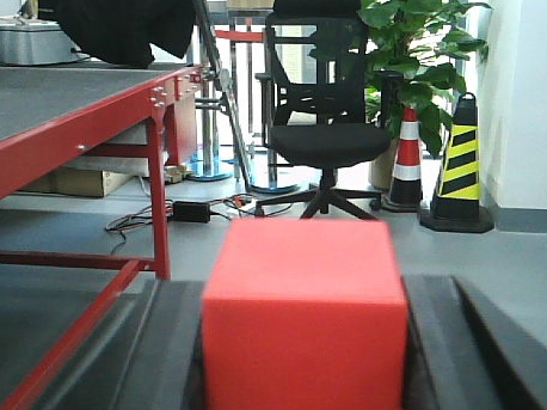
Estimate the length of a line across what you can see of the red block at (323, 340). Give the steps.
Physical span ≈ 3.1 cm
Opposite edges: (203, 340), (404, 340)
Apparent span = 404 - 203 = 201 px
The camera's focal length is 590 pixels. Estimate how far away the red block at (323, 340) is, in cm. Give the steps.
Depth = focal length × physical span / apparent span = 590 × 3.1 / 201 = 9.1 cm
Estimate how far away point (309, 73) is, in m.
2.903
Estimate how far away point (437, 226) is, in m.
2.670
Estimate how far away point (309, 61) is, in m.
2.887
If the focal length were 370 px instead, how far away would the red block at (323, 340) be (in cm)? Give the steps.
Depth = focal length × physical span / apparent span = 370 × 3.1 / 201 = 5.7 cm
